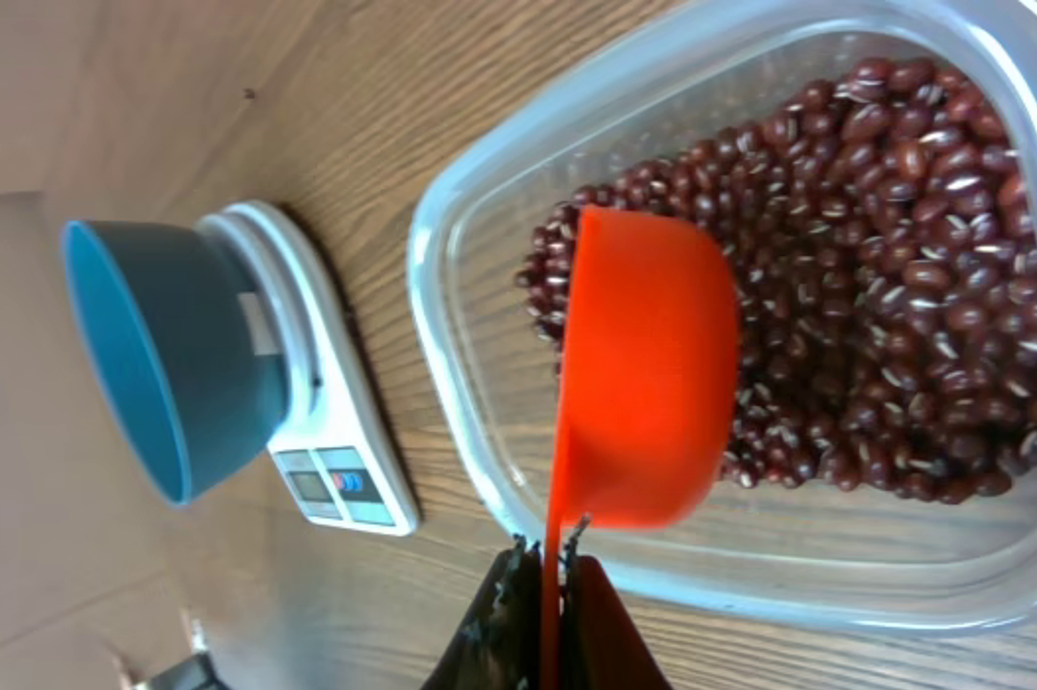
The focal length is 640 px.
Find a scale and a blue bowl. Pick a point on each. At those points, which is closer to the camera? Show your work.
Scale: at (330, 450), depth ≈ 39.7 cm
Blue bowl: at (196, 387), depth ≈ 31.0 cm
Compare the depths: 31.0 < 39.7
Closer: blue bowl
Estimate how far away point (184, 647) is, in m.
1.045
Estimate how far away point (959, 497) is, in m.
0.126
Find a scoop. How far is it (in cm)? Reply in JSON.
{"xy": [651, 316], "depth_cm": 10.4}
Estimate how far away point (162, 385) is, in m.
0.299
